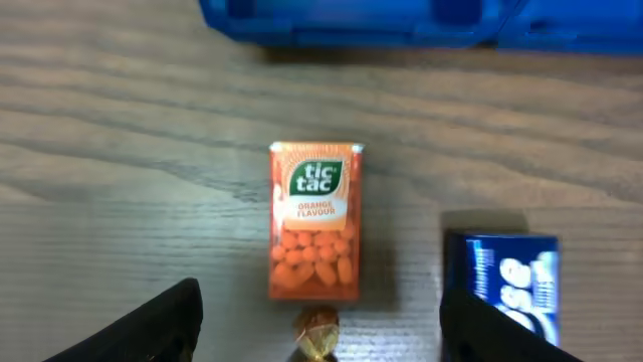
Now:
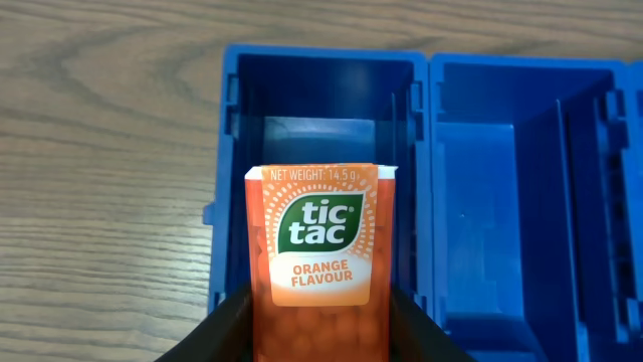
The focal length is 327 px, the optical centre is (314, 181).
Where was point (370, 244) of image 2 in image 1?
moved
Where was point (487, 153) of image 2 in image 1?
out of view
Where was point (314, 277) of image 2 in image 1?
moved
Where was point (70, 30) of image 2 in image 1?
out of view
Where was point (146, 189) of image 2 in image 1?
out of view
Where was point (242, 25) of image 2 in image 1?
out of view
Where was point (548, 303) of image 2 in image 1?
out of view
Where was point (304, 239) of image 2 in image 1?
moved
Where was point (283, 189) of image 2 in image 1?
moved
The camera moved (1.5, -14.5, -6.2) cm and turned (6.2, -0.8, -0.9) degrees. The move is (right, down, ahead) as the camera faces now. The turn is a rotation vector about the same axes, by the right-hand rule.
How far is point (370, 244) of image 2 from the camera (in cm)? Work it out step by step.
Match in image 1: it moved, so can't triangulate
Depth ≈ 7.4 cm
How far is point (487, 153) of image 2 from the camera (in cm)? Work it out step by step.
Match in image 1: out of view, so can't triangulate
Depth ≈ 23.2 cm
